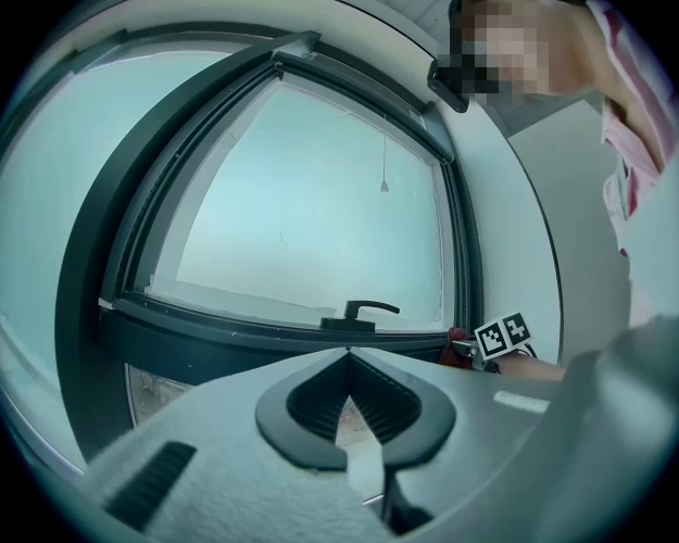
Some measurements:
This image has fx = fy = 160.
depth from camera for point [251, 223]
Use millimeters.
Looks like 293 millimeters.
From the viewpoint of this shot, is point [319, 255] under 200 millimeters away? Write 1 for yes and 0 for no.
0
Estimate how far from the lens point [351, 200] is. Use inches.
Looks like 16 inches.
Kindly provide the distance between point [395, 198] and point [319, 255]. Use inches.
About 13 inches apart.
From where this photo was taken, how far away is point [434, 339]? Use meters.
Close to 0.37 meters.
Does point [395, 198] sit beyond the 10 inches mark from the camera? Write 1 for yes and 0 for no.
1
